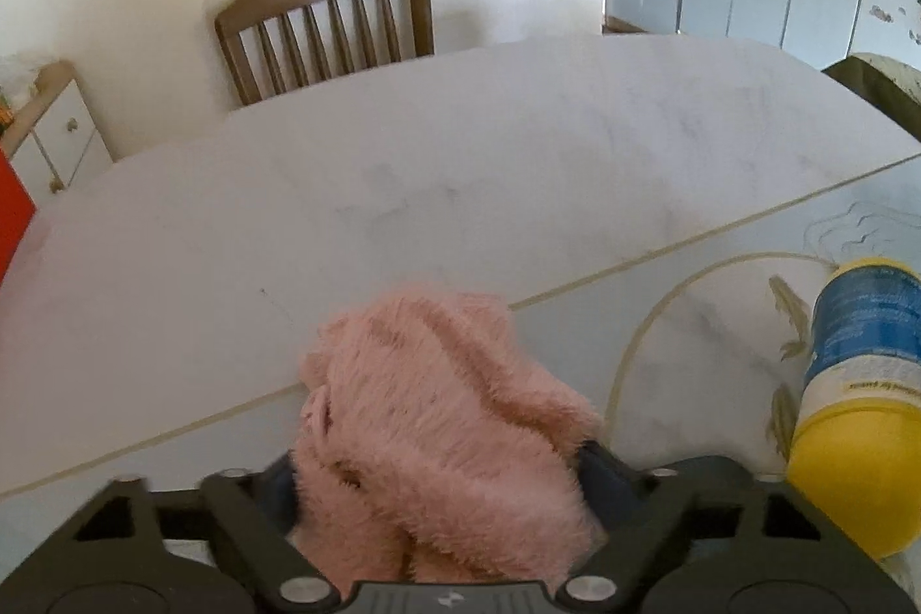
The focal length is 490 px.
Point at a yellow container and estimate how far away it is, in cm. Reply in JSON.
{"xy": [856, 382], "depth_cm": 10.9}
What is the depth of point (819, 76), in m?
0.394
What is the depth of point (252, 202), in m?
0.287
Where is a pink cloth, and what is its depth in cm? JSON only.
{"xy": [437, 443], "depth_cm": 10.9}
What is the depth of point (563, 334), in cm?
20.4
